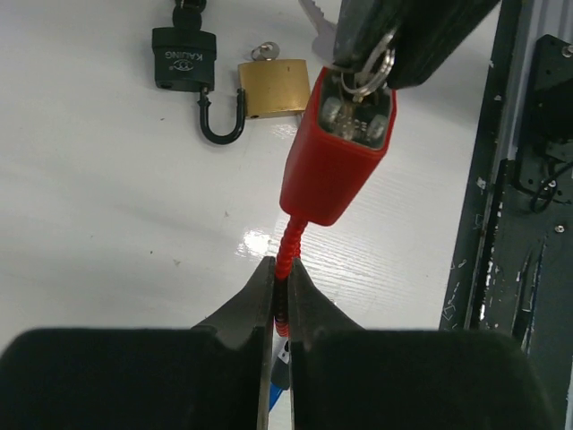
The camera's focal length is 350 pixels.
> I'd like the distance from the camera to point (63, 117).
The estimated depth of point (63, 117) from the camera is 304 millimetres.
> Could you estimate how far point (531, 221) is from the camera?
The estimated depth of point (531, 221) from the camera is 387 millimetres.
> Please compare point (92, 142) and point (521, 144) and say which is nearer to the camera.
Between point (92, 142) and point (521, 144), the one that comes first in depth is point (92, 142).
